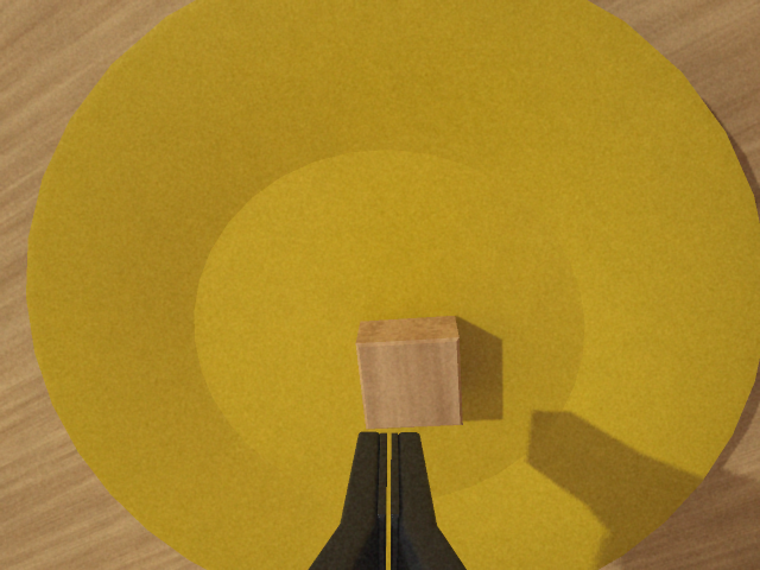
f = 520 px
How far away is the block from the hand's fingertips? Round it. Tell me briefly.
Approximately 4 cm.
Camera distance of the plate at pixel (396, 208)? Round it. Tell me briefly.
Somewhere near 17 cm.
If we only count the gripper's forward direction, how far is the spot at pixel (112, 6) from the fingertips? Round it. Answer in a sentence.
The spot at pixel (112, 6) is 7 cm ahead.
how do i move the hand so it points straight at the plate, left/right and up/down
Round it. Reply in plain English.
Needs 0 cm right and 6 cm up to point at the plate.
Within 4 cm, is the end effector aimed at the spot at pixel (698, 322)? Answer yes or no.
No.
